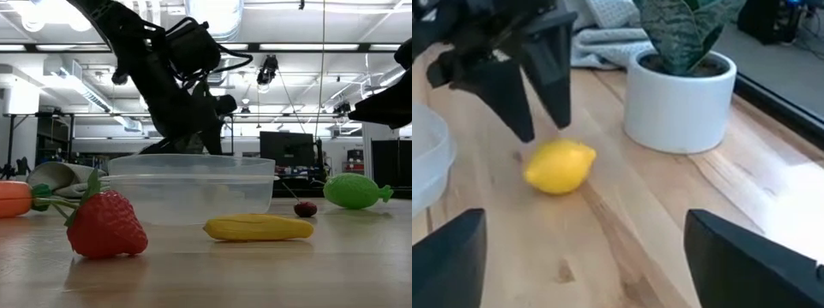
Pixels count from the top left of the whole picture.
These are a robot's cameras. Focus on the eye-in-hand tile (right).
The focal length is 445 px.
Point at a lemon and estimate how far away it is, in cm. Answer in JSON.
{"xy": [558, 168], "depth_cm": 33.9}
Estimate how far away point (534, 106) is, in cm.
49.7
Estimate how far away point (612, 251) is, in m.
0.30
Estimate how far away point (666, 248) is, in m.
0.31
